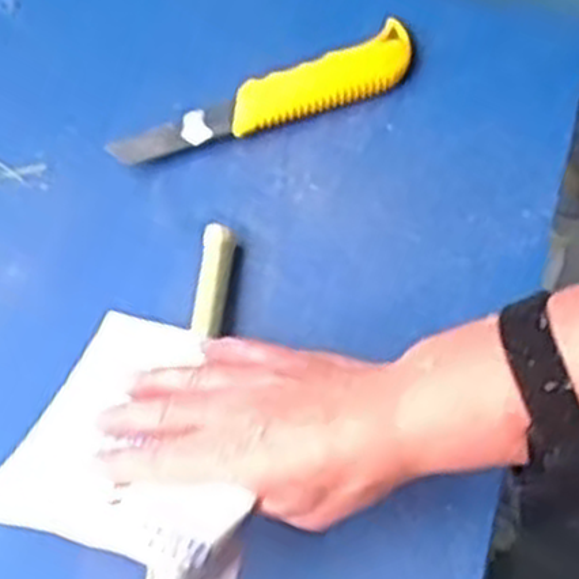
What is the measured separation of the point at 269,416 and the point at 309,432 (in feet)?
0.09

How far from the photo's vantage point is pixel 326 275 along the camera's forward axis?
610 mm

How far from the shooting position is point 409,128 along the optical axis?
645 millimetres

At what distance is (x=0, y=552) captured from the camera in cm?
54.5

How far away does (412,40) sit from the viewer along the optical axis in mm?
668

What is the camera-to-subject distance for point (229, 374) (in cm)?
51.0

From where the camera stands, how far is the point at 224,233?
0.60 m

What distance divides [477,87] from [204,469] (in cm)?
31.3

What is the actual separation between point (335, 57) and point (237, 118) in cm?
7.0

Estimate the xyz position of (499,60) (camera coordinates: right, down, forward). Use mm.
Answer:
(131, -141, 675)

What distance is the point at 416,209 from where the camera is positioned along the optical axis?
0.62 m

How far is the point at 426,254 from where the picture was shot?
2.011 ft

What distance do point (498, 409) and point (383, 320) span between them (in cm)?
18.4

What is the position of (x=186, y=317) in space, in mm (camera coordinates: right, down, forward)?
(-55, 16, 592)

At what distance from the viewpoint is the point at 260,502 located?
1.552ft

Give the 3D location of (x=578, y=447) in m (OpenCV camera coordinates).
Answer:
(0.114, 0.062, 0.415)
